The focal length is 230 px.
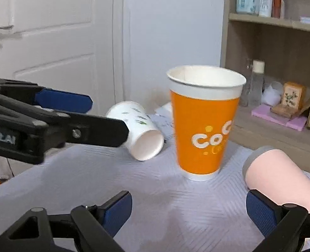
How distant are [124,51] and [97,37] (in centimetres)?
21.7

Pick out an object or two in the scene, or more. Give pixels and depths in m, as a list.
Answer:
- door (43, 18): 0.974 m
- pink cup (282, 178): 0.212 m
- white leaf-print cup (138, 131): 0.319 m

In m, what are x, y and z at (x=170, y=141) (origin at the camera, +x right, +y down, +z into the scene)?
(0.025, 0.025, 0.387)

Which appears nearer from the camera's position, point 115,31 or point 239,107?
point 239,107

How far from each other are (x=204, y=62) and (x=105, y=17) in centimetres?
64.0

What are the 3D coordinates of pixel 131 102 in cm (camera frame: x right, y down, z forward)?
(-3.8, -3.6, 37.0)

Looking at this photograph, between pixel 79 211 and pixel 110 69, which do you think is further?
pixel 110 69

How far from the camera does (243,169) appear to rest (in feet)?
0.863

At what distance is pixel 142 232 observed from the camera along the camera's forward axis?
224 mm

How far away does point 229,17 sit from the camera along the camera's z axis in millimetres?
574

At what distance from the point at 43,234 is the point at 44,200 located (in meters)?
0.229

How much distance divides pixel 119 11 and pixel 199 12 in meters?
0.531

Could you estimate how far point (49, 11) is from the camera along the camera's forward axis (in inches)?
38.64

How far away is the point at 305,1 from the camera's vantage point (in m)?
0.599

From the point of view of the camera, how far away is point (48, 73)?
1096 mm

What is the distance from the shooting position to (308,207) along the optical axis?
0.568ft

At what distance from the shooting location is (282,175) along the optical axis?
0.214m

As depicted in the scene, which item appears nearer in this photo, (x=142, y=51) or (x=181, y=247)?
(x=181, y=247)
